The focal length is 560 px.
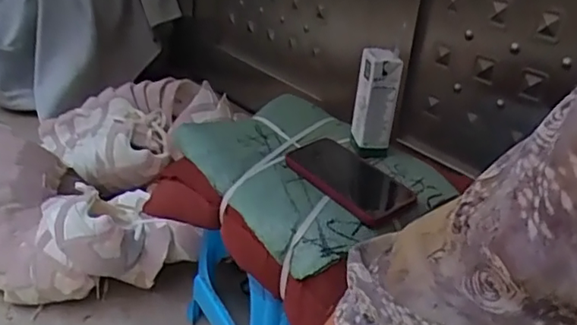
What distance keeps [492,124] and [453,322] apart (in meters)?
0.819

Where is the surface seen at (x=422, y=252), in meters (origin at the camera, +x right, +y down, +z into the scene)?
(0.076, 0.051, 0.320)

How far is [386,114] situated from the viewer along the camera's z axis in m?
0.751

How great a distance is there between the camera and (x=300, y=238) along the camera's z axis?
2.101 feet

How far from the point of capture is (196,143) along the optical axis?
0.797 m

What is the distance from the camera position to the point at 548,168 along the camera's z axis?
0.251 meters

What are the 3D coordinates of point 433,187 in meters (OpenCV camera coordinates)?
(0.182, 0.031, 0.708)

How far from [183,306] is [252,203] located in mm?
365

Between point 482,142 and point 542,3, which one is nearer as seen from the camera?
point 542,3

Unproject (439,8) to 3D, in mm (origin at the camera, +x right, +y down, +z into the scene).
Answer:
(285, -290, 1064)

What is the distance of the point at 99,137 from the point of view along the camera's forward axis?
1.140 metres

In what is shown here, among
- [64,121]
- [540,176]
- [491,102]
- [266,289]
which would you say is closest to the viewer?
[540,176]

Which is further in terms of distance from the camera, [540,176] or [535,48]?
[535,48]

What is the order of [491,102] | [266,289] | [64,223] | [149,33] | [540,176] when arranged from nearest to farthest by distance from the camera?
[540,176]
[266,289]
[64,223]
[491,102]
[149,33]

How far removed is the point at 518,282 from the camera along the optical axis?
27.0 centimetres

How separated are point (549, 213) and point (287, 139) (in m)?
0.569

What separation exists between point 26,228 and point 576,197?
37.01 inches

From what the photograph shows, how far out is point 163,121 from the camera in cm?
120.0

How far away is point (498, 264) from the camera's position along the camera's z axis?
0.274 metres

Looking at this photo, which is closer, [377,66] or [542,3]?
[377,66]

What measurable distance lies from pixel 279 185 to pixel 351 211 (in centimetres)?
11.3

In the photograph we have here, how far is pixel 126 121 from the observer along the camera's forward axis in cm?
115.3

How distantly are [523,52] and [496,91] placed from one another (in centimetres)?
9.7
